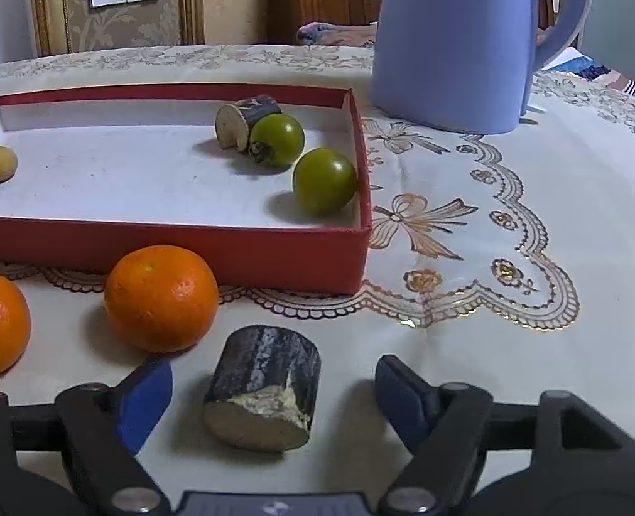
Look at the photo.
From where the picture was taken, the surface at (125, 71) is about 0.500 m away.
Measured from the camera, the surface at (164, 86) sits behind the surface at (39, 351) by 0.171 m.
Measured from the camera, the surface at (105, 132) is 0.335 m away.
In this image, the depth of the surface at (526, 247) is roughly 0.239 m.
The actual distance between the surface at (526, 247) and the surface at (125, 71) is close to 0.485 m.
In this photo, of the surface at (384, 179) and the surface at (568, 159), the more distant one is the surface at (568, 159).
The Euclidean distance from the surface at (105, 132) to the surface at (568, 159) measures 0.381 m.
